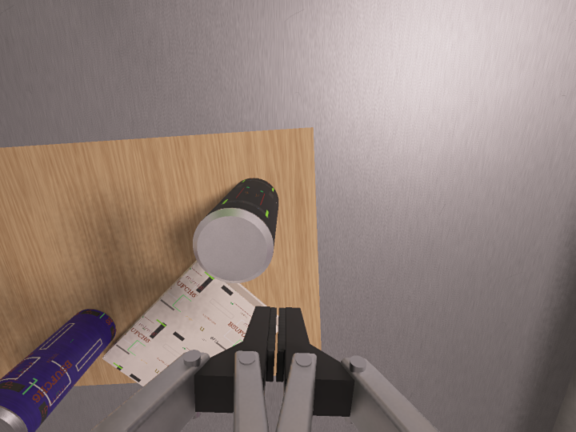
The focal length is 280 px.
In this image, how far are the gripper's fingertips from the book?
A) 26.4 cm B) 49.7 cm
A
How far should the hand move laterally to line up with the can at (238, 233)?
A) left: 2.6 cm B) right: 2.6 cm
A
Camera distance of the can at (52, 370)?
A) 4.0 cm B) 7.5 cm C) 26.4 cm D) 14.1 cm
C
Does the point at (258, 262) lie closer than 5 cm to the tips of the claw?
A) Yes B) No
B
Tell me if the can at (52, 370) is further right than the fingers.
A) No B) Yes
A
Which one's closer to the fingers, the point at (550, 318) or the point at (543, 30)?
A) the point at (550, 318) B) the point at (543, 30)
B
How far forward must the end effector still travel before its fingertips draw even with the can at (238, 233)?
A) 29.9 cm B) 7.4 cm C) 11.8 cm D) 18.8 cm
B
